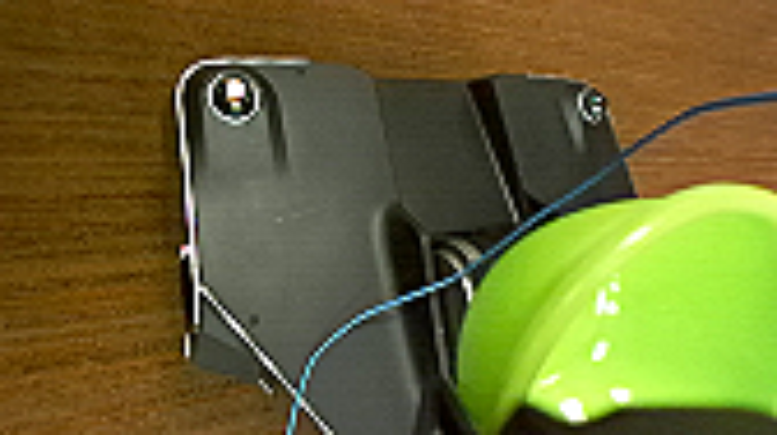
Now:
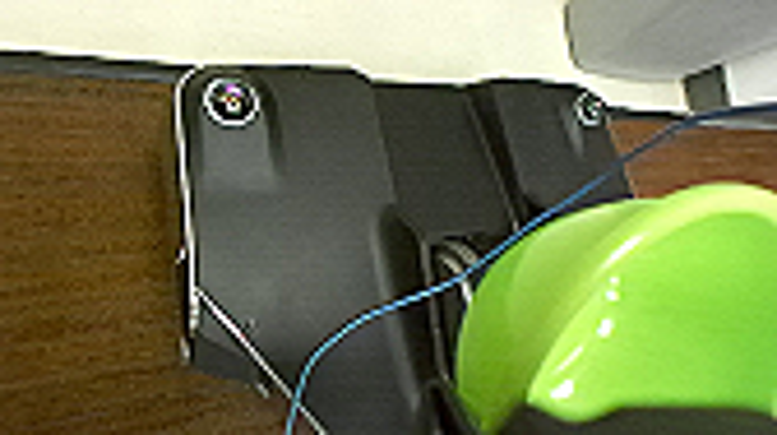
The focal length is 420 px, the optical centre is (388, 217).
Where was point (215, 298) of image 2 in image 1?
[218, 294]
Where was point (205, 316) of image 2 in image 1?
[206, 312]
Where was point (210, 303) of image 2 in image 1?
[210, 298]
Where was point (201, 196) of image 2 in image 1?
[204, 194]
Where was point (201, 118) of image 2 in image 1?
[204, 116]
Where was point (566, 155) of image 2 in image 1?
[567, 149]
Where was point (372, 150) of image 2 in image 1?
[373, 146]
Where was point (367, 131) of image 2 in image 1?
[368, 128]
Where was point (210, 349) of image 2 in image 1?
[210, 344]
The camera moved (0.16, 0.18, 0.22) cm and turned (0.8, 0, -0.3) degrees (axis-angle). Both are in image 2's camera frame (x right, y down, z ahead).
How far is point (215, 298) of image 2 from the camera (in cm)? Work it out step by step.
Match in image 1: (218, 294)
Lens distortion: small
Corrected for the turn = (218, 294) rotated by (-0.8, 0, 0.3) degrees = (217, 299)
Disparity in x = 217 - 215 = 2 px, too small to triangulate
Depth by eye ≈ 39.8 cm
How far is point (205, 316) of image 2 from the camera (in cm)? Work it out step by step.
Match in image 1: (206, 312)
Lens distortion: small
Corrected for the turn = (206, 312) rotated by (-0.8, 0, 0.3) degrees = (205, 317)
Disparity in y = 317 - 316 = 1 px, too small to triangulate
Depth by eye ≈ 39.4 cm
